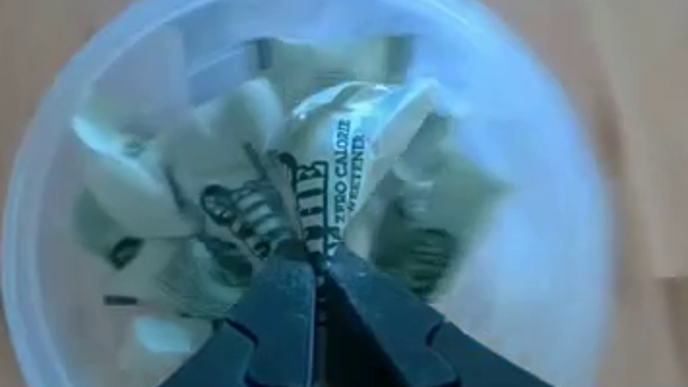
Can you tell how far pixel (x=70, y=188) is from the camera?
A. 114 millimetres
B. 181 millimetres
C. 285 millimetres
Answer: A
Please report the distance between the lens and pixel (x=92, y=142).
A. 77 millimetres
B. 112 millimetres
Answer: B
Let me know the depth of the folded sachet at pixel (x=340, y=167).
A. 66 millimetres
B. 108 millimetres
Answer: B
